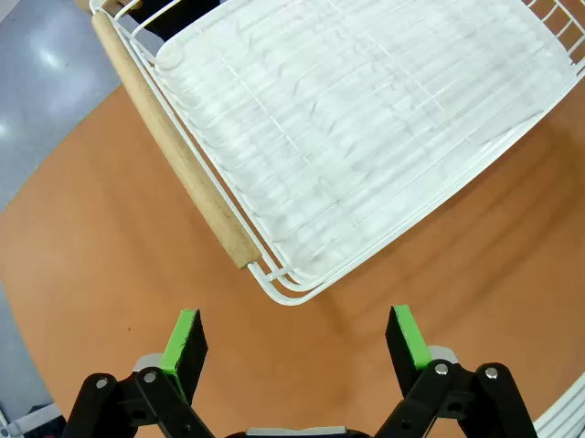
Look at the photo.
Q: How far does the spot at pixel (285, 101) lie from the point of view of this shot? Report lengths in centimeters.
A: It's roughly 30.8 centimeters from the lens.
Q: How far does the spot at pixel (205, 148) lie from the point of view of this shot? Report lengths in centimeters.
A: It's roughly 30.6 centimeters from the lens.
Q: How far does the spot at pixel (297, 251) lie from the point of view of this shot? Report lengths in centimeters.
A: It's roughly 29.0 centimeters from the lens.
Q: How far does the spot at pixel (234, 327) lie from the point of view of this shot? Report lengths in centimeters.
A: It's roughly 29.8 centimeters from the lens.
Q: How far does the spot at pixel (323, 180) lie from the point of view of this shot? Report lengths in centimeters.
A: It's roughly 29.5 centimeters from the lens.
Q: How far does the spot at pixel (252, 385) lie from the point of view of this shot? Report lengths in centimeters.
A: It's roughly 28.8 centimeters from the lens.
